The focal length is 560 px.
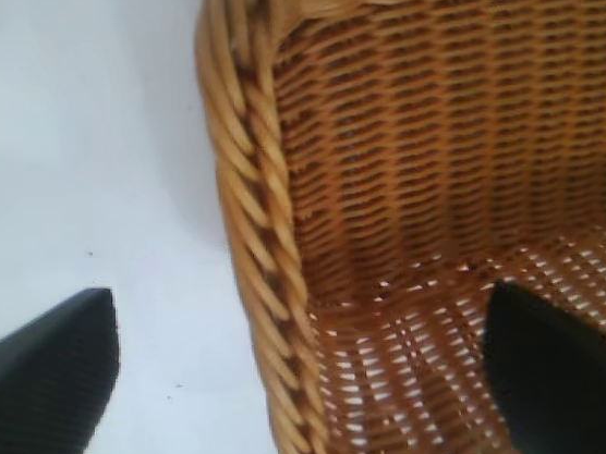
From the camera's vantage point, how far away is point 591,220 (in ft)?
0.917

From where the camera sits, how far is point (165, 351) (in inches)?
9.46

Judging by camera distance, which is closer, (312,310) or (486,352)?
(486,352)

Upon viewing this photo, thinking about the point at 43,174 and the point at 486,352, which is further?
the point at 43,174

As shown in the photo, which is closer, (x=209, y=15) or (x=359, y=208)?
(x=209, y=15)

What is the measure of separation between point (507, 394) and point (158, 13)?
0.156 meters

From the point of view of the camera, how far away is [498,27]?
21.6 cm

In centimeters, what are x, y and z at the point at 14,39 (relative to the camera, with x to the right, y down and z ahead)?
(-8.9, -5.8, 17.5)

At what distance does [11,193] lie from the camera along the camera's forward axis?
0.630ft

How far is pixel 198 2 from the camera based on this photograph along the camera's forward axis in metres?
0.190

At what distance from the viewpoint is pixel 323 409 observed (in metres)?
0.158

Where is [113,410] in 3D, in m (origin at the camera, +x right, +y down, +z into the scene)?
(-0.081, 0.079, 0.246)

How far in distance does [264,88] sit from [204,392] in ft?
0.600

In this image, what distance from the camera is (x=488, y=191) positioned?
0.249 metres

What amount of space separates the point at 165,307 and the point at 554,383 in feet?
0.545

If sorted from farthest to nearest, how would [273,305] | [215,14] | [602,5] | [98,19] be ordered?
1. [602,5]
2. [98,19]
3. [273,305]
4. [215,14]

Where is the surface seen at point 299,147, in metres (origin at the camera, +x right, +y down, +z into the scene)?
(-0.001, -0.030, 0.208)

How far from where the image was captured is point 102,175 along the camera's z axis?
20.1cm

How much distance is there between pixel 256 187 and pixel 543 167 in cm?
17.9

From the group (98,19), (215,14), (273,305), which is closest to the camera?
(215,14)

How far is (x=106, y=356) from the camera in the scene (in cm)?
11.7

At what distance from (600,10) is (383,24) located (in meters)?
0.098
